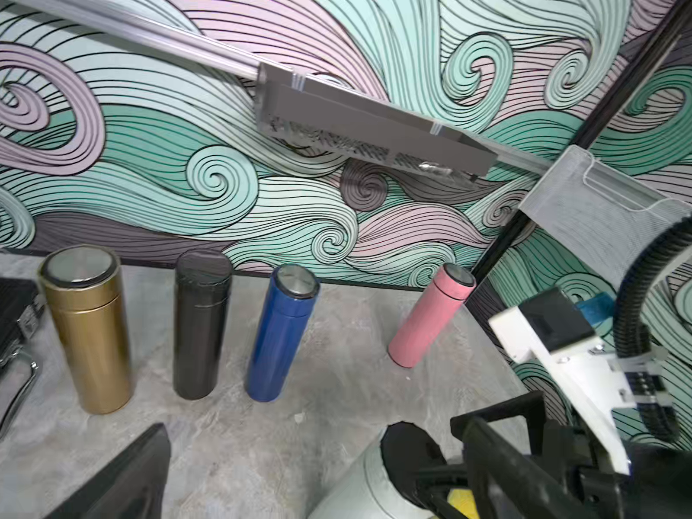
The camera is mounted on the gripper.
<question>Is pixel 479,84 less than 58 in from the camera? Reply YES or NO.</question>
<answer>YES</answer>
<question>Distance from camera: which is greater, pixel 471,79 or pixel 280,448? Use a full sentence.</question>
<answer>When pixel 471,79 and pixel 280,448 are compared by camera distance, the farther is pixel 471,79.</answer>
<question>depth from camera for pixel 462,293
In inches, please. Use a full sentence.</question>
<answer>Along the camera's viewing axis, pixel 462,293 is 20.2 in out.</answer>
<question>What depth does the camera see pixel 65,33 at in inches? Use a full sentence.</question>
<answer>The depth of pixel 65,33 is 14.5 in.</answer>
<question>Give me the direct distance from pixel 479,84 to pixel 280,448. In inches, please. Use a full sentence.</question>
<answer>Between pixel 479,84 and pixel 280,448, the distance is 27.5 in.</answer>
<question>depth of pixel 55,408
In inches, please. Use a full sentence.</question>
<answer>The estimated depth of pixel 55,408 from the camera is 13.3 in.</answer>
